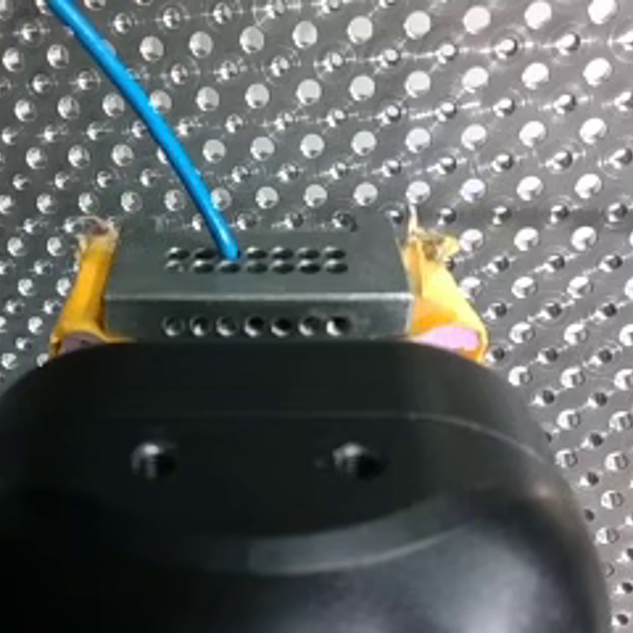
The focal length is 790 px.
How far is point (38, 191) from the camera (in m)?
0.35
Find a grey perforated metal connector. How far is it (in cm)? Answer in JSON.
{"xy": [254, 309], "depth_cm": 11.7}
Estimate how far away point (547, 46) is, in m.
0.27
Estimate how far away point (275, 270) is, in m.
0.12
